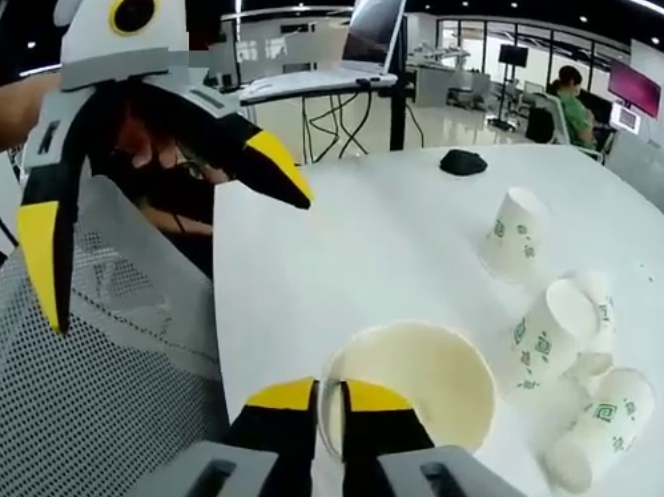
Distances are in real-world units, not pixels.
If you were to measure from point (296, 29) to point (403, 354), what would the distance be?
18.292 feet

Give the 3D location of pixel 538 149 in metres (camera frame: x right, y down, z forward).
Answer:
(0.615, -0.293, 0.632)

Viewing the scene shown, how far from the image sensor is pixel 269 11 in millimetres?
3702

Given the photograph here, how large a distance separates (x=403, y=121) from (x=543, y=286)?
0.499 metres

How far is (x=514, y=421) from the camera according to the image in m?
0.151

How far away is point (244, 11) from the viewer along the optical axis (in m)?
3.612

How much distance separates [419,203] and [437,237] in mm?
77

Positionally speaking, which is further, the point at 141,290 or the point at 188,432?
the point at 141,290

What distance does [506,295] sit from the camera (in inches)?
9.76

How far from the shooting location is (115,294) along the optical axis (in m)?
0.173

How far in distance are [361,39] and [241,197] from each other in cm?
44.3

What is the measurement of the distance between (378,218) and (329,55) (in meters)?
5.193

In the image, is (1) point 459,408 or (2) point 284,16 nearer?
(1) point 459,408

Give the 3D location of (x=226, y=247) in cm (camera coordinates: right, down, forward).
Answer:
(-12.8, -0.1, 32.6)

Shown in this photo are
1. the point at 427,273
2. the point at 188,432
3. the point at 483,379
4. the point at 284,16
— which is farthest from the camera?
the point at 284,16

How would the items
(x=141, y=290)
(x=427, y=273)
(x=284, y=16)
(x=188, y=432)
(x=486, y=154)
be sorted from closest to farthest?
(x=188, y=432)
(x=141, y=290)
(x=427, y=273)
(x=486, y=154)
(x=284, y=16)

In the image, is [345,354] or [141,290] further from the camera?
[141,290]

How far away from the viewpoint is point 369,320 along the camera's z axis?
23.9 cm

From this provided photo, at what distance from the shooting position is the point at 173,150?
0.167 m

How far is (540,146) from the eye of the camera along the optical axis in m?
0.663

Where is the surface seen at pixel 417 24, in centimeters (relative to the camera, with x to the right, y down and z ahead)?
(163.7, -424.0, 387.9)

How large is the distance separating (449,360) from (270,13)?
5715 millimetres

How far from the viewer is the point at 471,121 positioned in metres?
3.603
